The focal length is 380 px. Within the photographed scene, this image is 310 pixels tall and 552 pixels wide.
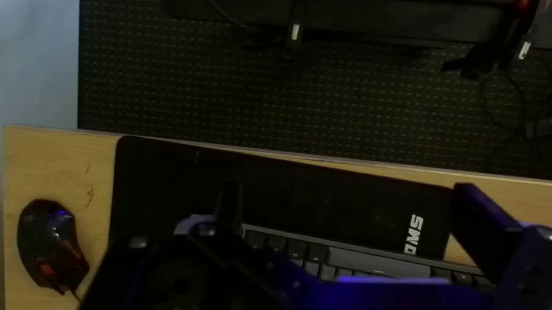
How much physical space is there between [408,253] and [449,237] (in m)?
0.051

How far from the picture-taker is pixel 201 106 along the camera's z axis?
45.19 inches

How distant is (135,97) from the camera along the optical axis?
45.31 inches

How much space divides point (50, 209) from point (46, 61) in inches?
27.85

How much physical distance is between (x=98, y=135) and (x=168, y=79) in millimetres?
720

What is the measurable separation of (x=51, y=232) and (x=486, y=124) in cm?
110.7

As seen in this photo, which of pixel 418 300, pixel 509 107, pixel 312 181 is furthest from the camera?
pixel 509 107

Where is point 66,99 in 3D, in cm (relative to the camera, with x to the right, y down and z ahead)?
(-59.1, -15.8, 108.9)

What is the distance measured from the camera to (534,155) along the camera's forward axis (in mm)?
1117

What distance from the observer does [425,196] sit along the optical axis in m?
0.434

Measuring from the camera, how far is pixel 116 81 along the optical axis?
1.144 metres

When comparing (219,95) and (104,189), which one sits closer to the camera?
(104,189)

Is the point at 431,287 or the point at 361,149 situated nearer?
the point at 431,287

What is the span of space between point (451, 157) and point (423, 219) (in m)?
0.785

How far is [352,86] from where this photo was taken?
1.113 meters

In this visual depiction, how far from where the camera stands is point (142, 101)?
115.2cm

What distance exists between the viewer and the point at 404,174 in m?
0.434

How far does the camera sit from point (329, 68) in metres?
1.107

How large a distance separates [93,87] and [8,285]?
78.0 centimetres

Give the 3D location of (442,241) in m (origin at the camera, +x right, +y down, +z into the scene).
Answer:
(0.191, 0.099, 0.440)

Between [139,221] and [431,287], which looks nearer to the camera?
[431,287]

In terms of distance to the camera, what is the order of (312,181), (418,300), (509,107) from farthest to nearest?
(509,107), (312,181), (418,300)

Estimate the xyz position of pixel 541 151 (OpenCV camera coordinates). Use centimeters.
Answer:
(77.1, -1.0, 111.2)
